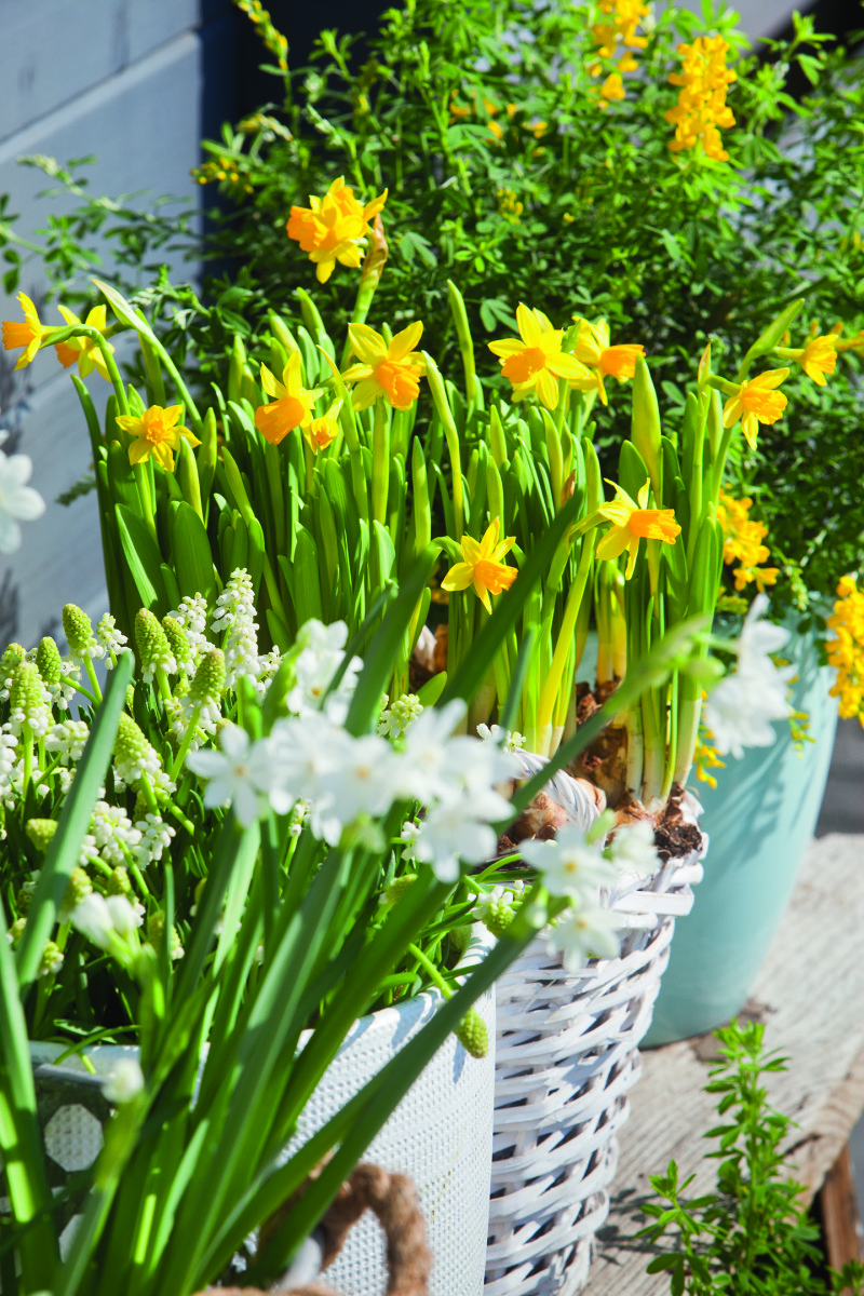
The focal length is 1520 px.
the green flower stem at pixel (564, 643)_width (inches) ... 0.3
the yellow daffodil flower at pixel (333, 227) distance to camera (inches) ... 31.9
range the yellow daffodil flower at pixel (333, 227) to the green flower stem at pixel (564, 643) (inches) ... 10.0
